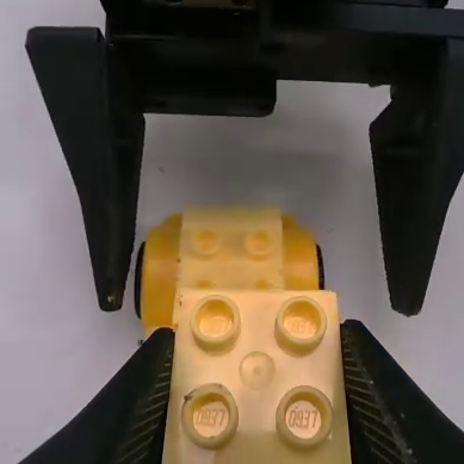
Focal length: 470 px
Are my fingertips within 2.5 cm of the curved yellow plastic block near (x=258, y=371)?
Yes.

